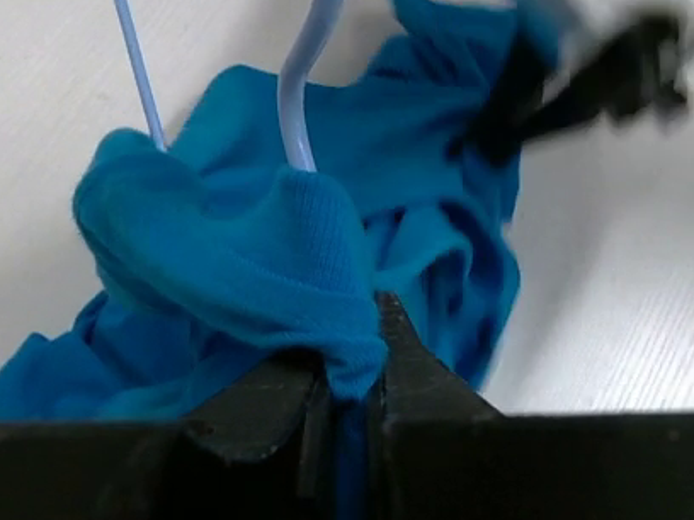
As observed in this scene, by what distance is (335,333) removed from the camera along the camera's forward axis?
0.11m

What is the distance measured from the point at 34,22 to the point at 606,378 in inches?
15.49

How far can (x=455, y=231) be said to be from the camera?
1.111ft

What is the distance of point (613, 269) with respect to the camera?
38.0 centimetres

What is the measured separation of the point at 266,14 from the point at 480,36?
137mm

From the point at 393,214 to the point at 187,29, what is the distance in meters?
0.18

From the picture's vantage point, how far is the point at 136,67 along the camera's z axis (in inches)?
15.64

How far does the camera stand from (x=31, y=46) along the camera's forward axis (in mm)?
398

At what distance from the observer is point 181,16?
407 mm

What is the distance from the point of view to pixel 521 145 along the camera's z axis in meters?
0.30

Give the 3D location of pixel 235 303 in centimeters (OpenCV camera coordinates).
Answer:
(-1.8, 0.7, 11.3)

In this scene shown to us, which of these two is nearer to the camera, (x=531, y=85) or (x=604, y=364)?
(x=531, y=85)

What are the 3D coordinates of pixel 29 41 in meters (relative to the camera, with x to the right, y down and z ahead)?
(-0.188, -0.130, 0.399)

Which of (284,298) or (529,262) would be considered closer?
(284,298)

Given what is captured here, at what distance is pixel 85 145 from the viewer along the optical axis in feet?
1.26

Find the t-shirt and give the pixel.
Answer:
[245,255]

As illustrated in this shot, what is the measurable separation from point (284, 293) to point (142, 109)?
12.37 inches
